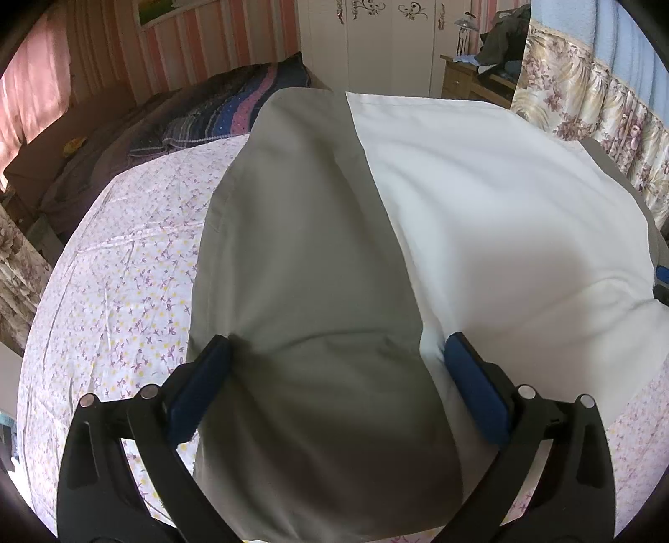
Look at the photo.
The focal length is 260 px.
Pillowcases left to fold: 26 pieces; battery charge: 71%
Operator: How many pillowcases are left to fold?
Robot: 26 pieces
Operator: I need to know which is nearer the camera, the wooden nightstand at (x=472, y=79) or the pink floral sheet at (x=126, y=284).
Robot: pink floral sheet
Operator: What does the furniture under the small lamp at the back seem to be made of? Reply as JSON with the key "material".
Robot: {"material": "wood"}
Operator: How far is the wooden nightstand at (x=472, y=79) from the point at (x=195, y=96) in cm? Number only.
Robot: 186.7
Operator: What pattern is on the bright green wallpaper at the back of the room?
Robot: It's striped, but pink and cream, not green.
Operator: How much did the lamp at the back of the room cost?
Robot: Can't tell from the photo.
